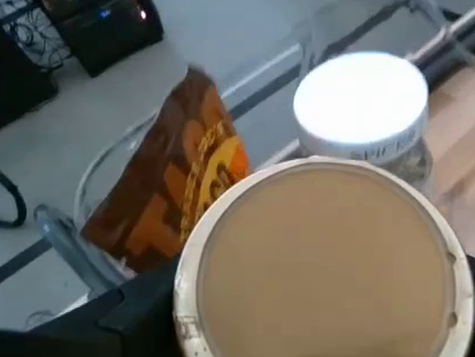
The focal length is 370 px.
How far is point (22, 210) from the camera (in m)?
1.395
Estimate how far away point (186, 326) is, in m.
0.070
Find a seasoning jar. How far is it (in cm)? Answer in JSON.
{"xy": [362, 93], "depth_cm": 12.4}
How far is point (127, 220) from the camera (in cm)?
10.2
